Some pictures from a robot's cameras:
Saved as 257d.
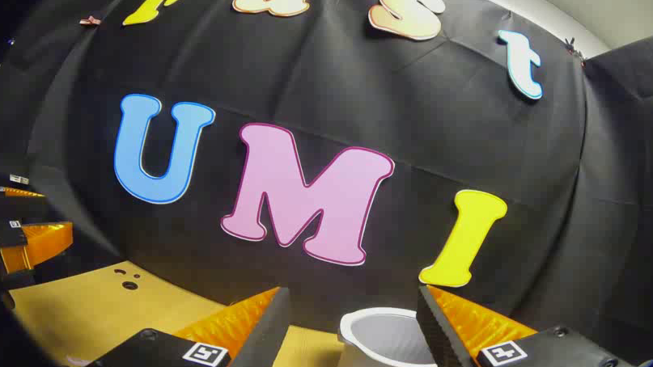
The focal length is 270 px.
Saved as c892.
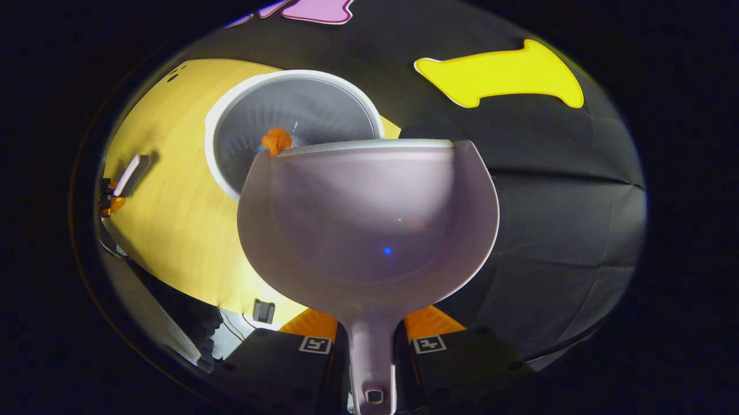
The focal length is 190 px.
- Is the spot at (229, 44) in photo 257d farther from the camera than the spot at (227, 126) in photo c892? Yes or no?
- yes
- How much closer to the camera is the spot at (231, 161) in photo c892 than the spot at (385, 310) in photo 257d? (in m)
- 0.274 m
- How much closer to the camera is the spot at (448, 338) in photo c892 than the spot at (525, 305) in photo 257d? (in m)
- 0.520 m
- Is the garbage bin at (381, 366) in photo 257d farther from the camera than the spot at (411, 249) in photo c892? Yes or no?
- yes
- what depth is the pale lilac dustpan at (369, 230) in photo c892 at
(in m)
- 0.163 m
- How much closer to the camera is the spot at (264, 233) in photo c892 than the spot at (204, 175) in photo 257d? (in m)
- 0.455 m
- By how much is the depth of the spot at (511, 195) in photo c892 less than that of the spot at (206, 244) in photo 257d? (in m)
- 0.160 m
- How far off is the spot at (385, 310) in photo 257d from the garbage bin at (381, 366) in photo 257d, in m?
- 0.174 m
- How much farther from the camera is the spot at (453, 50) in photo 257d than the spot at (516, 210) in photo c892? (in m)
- 0.099 m
